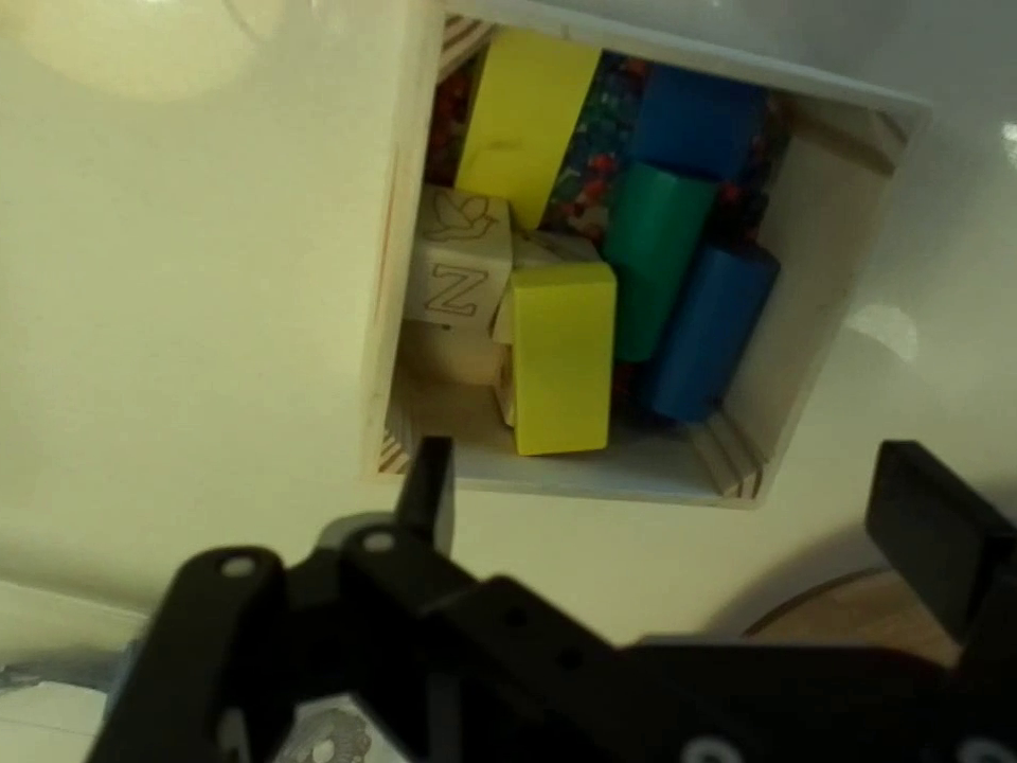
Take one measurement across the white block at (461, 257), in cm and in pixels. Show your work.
Real size ≈ 3.9 cm
Edges: (450, 325), (472, 195)
Size in the image = √((472 − 450)² + (325 − 195)²) = 132 px
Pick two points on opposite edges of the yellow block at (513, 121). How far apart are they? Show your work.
Real size ≈ 2.9 cm
Edges: (473, 107), (567, 141)
Size in the image = √((567 − 473)² + (141 − 107)²) = 100 px
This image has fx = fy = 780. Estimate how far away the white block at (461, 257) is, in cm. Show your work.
Depth = focal length × real size ÷ size in the image = 780 × 3.9 ÷ 132 = 23.0 cm
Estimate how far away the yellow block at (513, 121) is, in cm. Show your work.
Depth = focal length × real size ÷ size in the image = 780 × 2.9 ÷ 100 = 22.6 cm
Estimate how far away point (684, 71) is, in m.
0.22
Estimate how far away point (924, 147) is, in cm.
26.7
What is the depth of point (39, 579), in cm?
29.5
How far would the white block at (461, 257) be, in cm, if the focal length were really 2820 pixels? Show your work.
Depth = focal length × real size ÷ size in the image = 2820 × 3.9 ÷ 132 = 83.3 cm
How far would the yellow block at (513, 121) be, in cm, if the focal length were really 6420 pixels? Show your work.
Depth = focal length × real size ÷ size in the image = 6420 × 2.9 ÷ 100 = 186.2 cm
